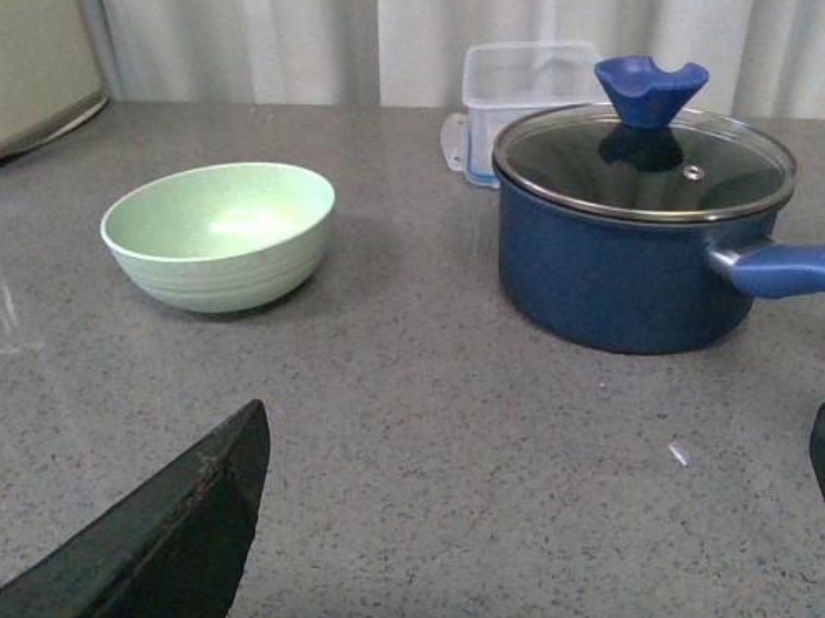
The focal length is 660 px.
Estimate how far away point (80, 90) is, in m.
0.70
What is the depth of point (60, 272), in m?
0.44
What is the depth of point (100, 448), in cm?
30.2
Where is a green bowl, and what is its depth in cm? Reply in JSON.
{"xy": [216, 239], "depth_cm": 44.6}
